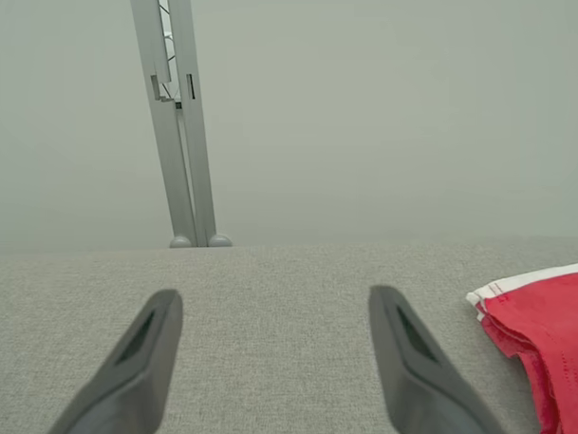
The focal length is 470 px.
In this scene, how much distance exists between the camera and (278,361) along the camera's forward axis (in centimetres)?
32.0

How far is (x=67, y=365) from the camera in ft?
1.038

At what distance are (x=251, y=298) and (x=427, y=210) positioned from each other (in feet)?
1.535

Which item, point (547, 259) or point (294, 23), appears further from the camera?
point (294, 23)

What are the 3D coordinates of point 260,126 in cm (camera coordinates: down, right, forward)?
(-13.4, -4.3, 72.6)

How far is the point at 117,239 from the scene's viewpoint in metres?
0.803

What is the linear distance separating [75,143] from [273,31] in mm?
350

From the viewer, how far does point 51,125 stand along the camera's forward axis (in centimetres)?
72.6

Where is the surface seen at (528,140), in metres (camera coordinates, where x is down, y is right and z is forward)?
(-0.112, 0.354, 0.735)

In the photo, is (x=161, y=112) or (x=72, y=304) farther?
(x=161, y=112)

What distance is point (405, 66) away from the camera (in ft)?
2.268

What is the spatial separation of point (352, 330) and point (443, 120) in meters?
0.468

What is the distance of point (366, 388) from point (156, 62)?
568 millimetres

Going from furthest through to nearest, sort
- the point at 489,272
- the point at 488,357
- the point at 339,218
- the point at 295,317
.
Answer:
the point at 339,218, the point at 489,272, the point at 295,317, the point at 488,357

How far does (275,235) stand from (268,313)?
431mm

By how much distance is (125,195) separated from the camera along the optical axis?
2.537ft

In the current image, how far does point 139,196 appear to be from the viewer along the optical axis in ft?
2.536

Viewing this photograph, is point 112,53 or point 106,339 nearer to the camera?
point 106,339

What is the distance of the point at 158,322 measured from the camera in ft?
0.312

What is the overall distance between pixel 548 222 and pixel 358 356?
1.965 ft

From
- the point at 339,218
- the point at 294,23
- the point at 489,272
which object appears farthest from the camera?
the point at 339,218

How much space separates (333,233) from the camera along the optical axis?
800 mm

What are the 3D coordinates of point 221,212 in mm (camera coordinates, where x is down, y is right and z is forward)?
(-7, -112, 785)
